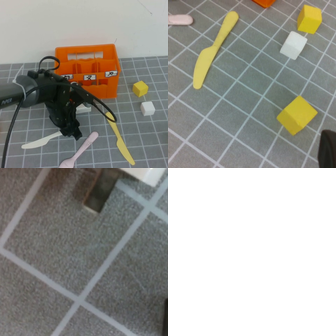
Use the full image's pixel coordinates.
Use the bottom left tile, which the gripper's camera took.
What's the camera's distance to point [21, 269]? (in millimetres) Roughly 138 mm from the viewpoint.
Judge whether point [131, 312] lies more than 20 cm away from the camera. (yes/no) no
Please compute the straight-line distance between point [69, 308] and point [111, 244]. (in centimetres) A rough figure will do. They're about 4 cm apart.
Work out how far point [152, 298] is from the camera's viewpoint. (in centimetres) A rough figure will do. Depth: 13 cm.
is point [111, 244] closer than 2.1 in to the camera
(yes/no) no
